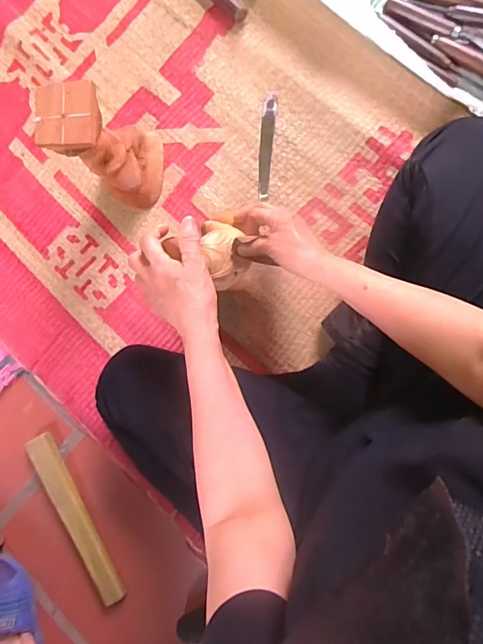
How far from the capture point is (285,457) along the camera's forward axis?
51.0cm

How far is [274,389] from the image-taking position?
1.904 ft

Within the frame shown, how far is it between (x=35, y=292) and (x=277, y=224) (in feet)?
1.41

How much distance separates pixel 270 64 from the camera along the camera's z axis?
656 millimetres

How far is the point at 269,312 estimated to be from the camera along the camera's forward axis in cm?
65.2

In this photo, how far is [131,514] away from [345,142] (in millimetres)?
644

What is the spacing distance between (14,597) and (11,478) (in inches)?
6.90

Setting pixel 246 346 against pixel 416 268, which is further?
pixel 246 346

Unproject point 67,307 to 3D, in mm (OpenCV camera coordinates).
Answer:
(-279, -23, 697)

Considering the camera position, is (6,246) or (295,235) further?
(6,246)

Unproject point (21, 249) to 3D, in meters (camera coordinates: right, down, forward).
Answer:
(-0.360, -0.119, 0.713)

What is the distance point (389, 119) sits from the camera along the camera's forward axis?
2.076ft

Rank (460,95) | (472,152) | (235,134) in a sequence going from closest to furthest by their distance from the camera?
(472,152)
(460,95)
(235,134)

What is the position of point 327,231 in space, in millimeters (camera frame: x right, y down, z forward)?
(125, -132, 635)

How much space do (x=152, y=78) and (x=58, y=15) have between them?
0.665ft

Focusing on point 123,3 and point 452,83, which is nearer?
point 452,83

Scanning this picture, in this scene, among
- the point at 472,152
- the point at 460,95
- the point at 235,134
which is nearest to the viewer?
the point at 472,152

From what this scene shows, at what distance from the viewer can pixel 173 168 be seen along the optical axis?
684mm

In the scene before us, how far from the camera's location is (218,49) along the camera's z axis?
671mm

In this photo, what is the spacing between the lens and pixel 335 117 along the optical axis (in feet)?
2.09

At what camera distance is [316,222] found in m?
0.64

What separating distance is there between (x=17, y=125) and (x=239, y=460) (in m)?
0.66

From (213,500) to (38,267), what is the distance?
1.608 feet
